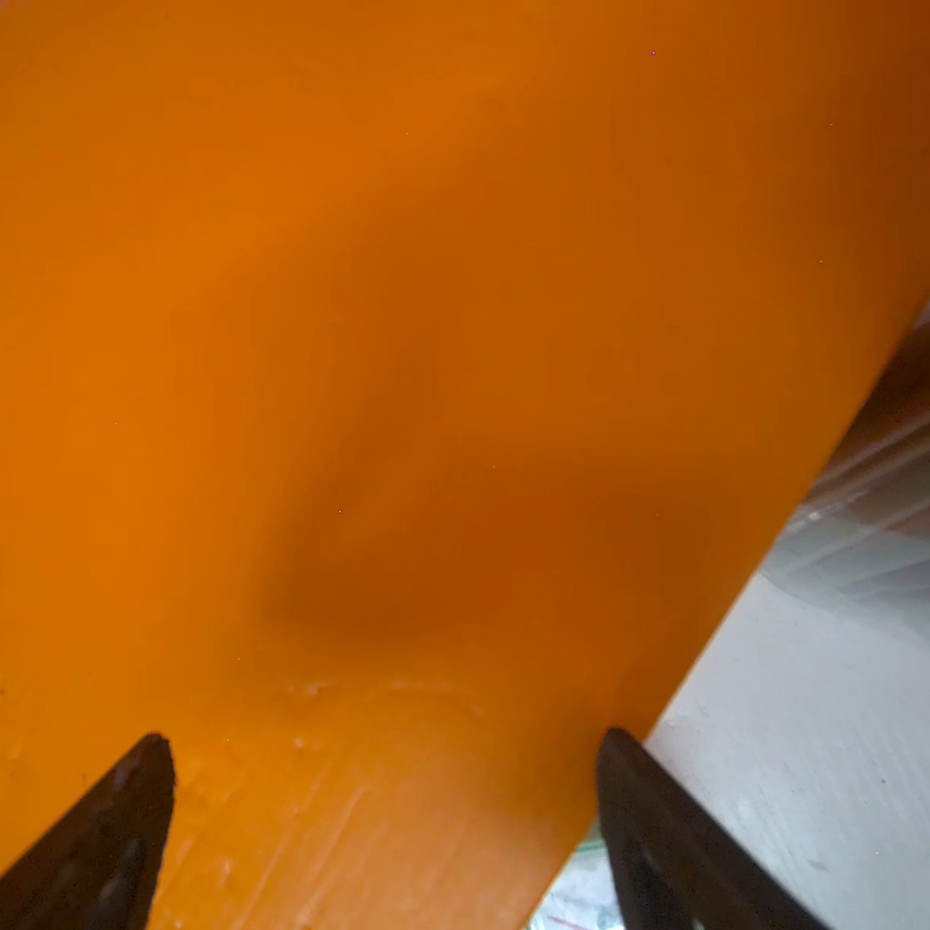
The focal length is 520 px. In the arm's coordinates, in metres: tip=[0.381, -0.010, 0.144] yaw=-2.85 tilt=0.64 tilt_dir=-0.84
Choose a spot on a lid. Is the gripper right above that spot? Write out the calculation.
Lid: at (313, 322)
Spot straight below the gripper: (419, 726)
Offset right in the picture ≈ -0.026 m
Offset up in the picture ≈ 0.086 m
Picture right, in the arm's axes = (cos(yaw), sin(yaw)) = (cos(-2.85), sin(-2.85)) = (-0.958, -0.287)
Picture up, in the arm's axes = (-sin(yaw), cos(yaw)) = (0.287, -0.958)
Move = offset right × picture right + offset up × picture up = -0.026 × (-0.958, -0.287) + 0.086 × (0.287, -0.958) = (0.050, -0.075) m
New position = tip + move = (0.381, -0.010) + (0.050, -0.075) = (0.431, -0.085) m
Distance to move = √(0.050² + (-0.075)²) = 0.090 m
Lined up (within 0.02 m)? 0.090 ≥ 0.02, so no
